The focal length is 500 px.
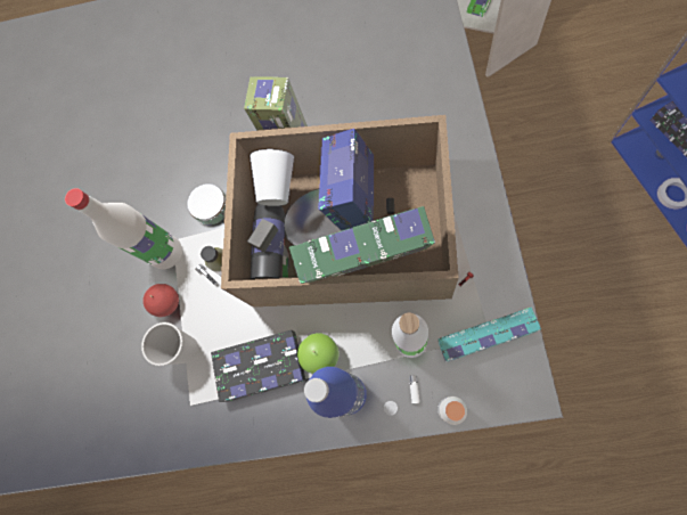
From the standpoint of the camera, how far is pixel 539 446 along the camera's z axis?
1.625 metres

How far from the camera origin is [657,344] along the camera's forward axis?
1.659 meters

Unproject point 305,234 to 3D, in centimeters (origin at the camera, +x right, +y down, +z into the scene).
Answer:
(-7.6, -4.8, 100.8)

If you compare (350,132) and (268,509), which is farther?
(268,509)

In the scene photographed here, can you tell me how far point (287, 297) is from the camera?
93.1 cm

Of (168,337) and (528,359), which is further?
(168,337)

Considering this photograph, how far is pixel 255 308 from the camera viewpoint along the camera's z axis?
3.319ft

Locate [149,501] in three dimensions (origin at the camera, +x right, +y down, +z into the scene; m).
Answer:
(-0.679, 0.857, 1.752)

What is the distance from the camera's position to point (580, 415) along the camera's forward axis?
1633 mm

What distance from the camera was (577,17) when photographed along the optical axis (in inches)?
80.75

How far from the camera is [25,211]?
1.159m

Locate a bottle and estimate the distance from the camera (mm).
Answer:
(335, 392), 714 mm

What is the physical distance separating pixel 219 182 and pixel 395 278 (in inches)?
19.99

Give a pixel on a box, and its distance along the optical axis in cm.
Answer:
[346,180], 85.7 cm

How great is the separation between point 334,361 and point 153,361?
330mm

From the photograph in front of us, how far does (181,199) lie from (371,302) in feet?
1.596

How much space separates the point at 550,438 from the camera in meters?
1.626

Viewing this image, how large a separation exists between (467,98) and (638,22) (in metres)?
1.447

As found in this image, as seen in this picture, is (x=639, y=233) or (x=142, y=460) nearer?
(x=142, y=460)
